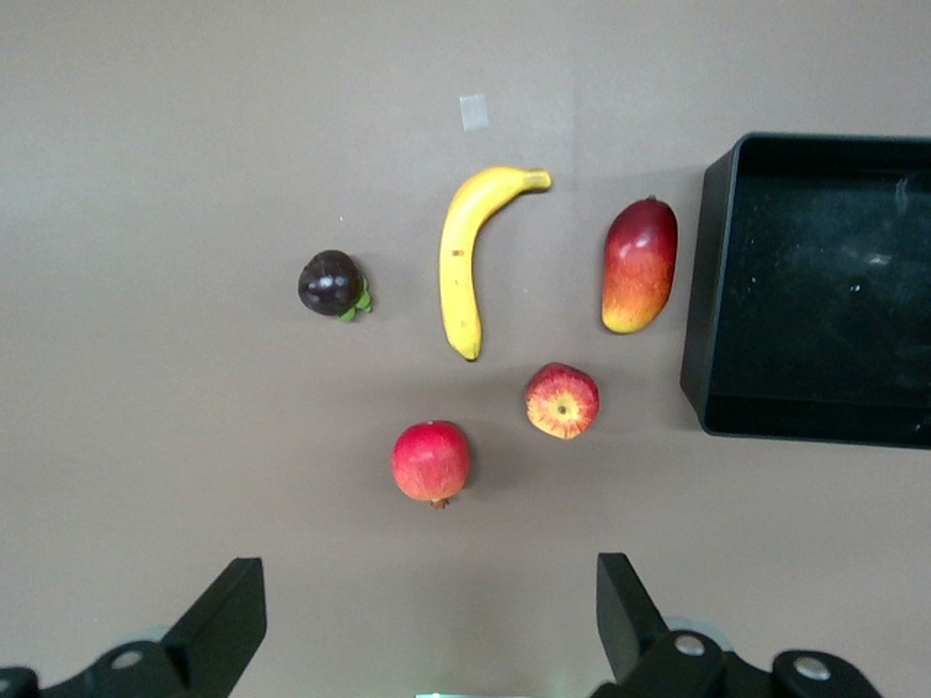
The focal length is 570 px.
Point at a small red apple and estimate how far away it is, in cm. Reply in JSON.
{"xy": [563, 403], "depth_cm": 51.0}
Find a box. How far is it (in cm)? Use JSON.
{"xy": [809, 327], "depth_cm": 53.7}
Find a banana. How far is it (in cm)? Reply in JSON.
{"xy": [496, 185], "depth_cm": 50.8}
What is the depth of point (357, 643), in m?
0.659
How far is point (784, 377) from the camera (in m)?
0.549
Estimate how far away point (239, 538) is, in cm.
64.2
